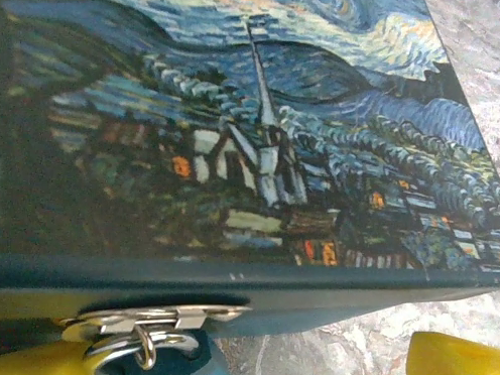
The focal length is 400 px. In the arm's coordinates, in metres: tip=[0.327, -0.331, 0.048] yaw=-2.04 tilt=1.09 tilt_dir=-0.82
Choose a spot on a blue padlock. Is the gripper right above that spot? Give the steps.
Blue padlock: at (168, 371)
Spot straight below the gripper: (259, 354)
Error right in the image ≈ -0.023 m
Error up in the image ≈ -0.006 m
Image right, in the arm's axes = (cos(yaw), sin(yaw)) = (cos(-2.04), sin(-2.04)) = (-0.452, -0.892)
Image up, in the arm's axes = (-sin(yaw), cos(yaw)) = (0.892, -0.452)
Move = error right × image right + error up × image up = -0.023 × (-0.452, -0.892) + (-0.006) × (0.892, -0.452) = (0.005, 0.023) m
New position = tip + move = (0.327, -0.331) + (0.005, 0.023) = (0.332, -0.308) m
Distance to move = √(0.005² + 0.023²) = 0.024 m
Lined up (within 0.02 m)? 0.024 ≥ 0.02, so no
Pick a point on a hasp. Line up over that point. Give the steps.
Hasp: at (163, 318)
Spot straight below the gripper: (259, 354)
Error right in the image ≈ -0.030 m
Error up in the image ≈ 0.000 m
Image right, in the arm's axes = (cos(yaw), sin(yaw)) = (cos(-2.04), sin(-2.04)) = (-0.452, -0.892)
Image up, in the arm's axes = (-sin(yaw), cos(yaw)) = (0.892, -0.452)
Move = error right × image right + error up × image up = -0.030 × (-0.452, -0.892) + 0.000 × (0.892, -0.452) = (0.014, 0.027) m
New position = tip + move = (0.327, -0.331) + (0.014, 0.027) = (0.341, -0.304) m
Distance to move = √(0.014² + 0.027²) = 0.030 m
Lined up before the move (within 0.02 m)? 0.030 ≥ 0.02, so no
